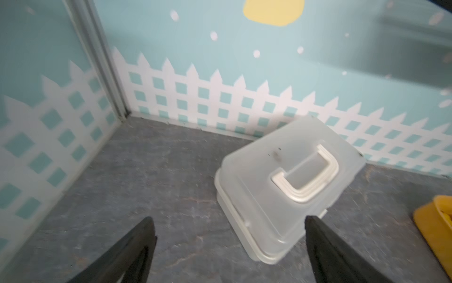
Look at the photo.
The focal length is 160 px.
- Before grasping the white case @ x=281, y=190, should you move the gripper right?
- yes
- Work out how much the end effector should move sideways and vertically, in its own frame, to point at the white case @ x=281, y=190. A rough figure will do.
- 8cm to the right, 8cm down
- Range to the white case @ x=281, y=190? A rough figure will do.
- roughly 23cm
